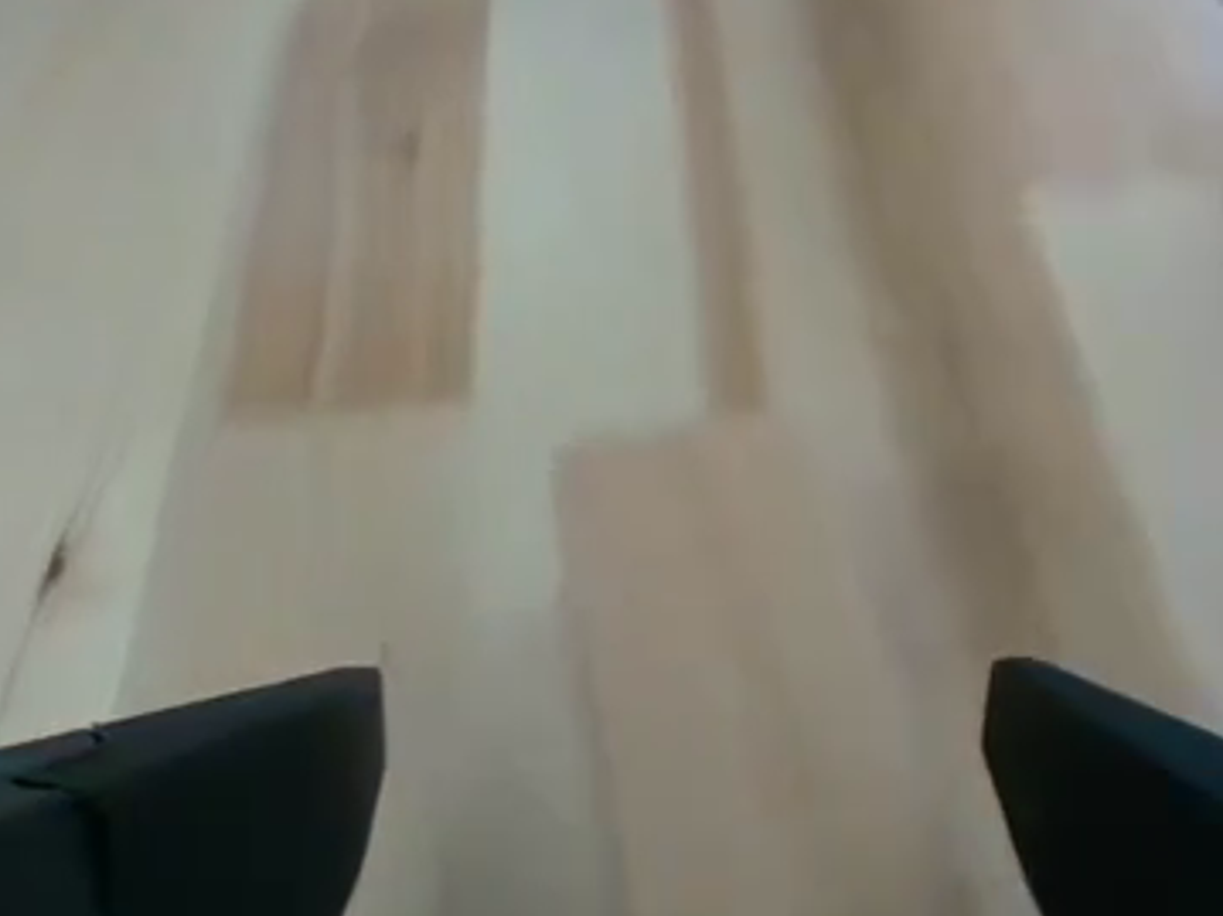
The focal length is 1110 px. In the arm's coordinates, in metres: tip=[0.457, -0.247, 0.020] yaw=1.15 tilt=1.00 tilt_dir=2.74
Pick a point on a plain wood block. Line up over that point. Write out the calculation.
Plain wood block: pixel (768, 747)
Spot straight below the gripper: (677, 792)
Error right in the image ≈ 0.010 m
Error up in the image ≈ 0.004 m
Image right, in the arm's axes = (cos(yaw), sin(yaw)) = (cos(1.15), sin(1.15)) = (0.408, 0.913)
Image up, in the arm's axes = (-sin(yaw), cos(yaw)) = (-0.913, 0.408)
Move = error right * image right + error up * image up = 0.010 * (0.408, 0.913) + 0.004 * (-0.913, 0.408) = (0.000, 0.011) m
New position = tip + move = (0.457, -0.247) + (0.000, 0.011) = (0.457, -0.236) m
Length of the move = sqrt(0.000^2 + 0.011^2) = 0.011 m
Lined up to begin with (within 0.02 m)? 0.011 < 0.02, so yes
